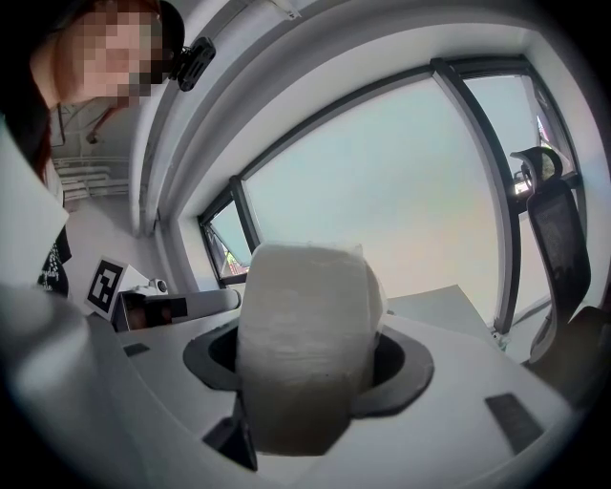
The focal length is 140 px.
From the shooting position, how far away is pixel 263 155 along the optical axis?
3.081ft

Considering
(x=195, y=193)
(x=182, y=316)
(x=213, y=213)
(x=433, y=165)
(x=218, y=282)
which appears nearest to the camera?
(x=182, y=316)

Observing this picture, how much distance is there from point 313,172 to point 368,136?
0.400m

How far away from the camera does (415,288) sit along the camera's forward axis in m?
0.734

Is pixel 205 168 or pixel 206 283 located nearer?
pixel 205 168

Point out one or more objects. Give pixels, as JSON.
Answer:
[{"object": "white packet", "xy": [306, 343]}]

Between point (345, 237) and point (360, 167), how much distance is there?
42.3cm

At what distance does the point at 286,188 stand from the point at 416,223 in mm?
855

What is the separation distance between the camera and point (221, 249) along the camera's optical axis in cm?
170.3

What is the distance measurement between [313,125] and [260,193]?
64.5 centimetres

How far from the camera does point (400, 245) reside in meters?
0.738

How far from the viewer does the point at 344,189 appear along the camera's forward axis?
32.23 inches

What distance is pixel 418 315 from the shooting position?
0.330 m

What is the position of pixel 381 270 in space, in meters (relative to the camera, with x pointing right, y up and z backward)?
(0.451, -0.177, -0.816)

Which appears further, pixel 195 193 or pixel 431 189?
pixel 195 193

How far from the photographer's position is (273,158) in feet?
3.211

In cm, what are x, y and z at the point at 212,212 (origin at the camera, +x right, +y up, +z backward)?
(-103.6, 32.0, -139.7)

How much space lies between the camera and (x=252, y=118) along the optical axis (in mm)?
593
